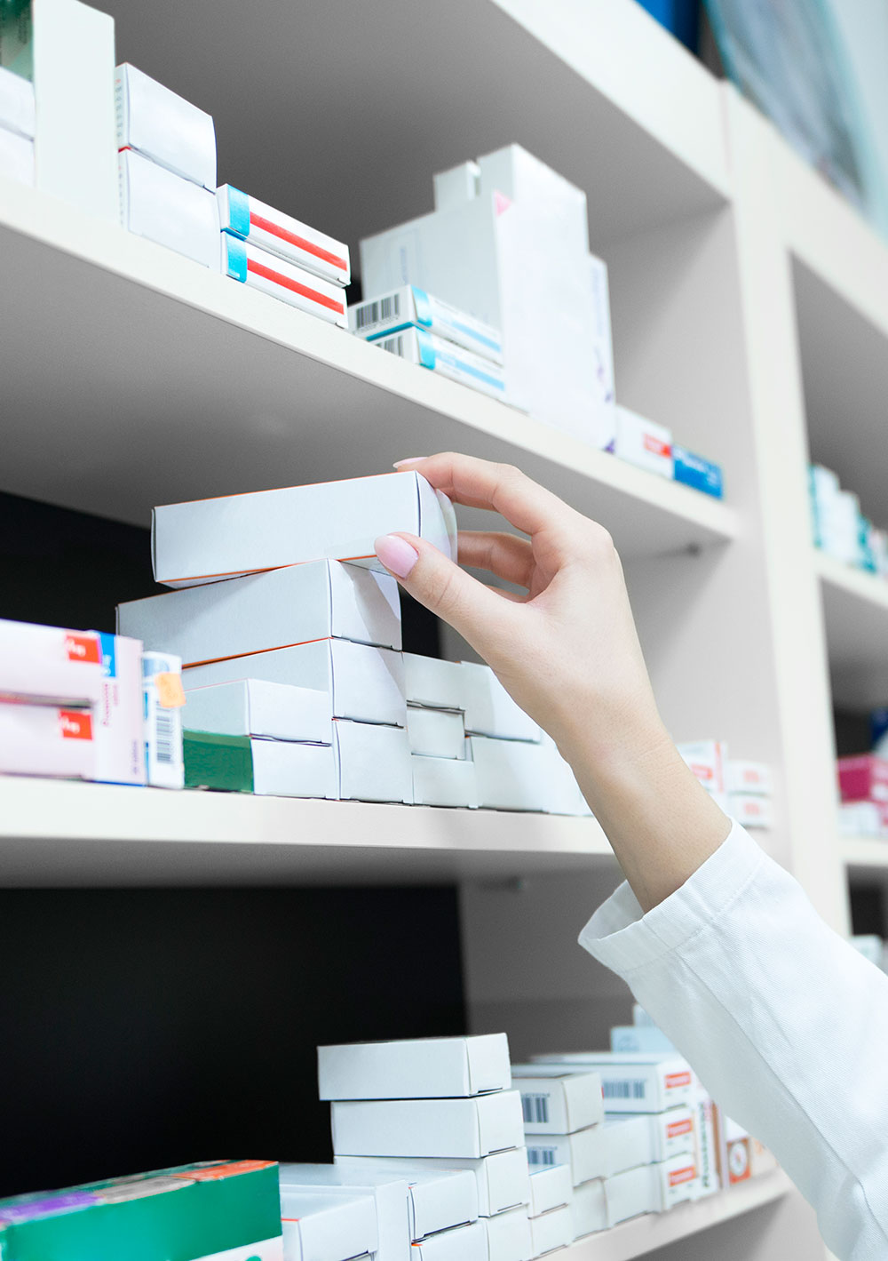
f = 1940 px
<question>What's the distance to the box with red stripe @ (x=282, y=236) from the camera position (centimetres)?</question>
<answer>Around 86.5 cm.</answer>
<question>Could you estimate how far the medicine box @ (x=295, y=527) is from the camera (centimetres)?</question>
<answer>Around 87.2 cm.</answer>
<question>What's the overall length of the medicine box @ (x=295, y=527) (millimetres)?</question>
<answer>Around 136 mm.</answer>
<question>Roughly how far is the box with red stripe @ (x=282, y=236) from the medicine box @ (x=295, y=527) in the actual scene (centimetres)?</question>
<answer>Around 13.0 cm.</answer>
